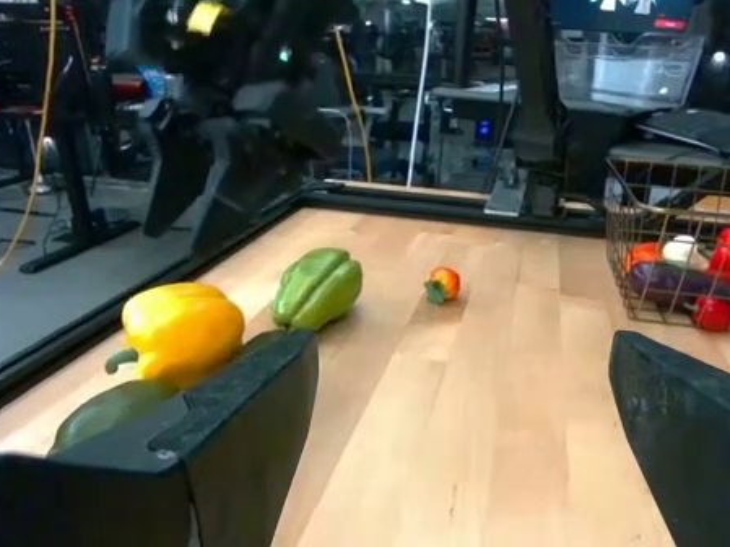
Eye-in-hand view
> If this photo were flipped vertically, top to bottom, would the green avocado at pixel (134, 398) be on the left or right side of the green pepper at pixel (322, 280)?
left
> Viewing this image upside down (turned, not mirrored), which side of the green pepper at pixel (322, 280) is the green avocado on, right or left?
right
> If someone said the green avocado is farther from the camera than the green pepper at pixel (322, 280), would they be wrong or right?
wrong
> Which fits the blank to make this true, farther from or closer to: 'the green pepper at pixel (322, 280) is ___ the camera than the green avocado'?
farther from
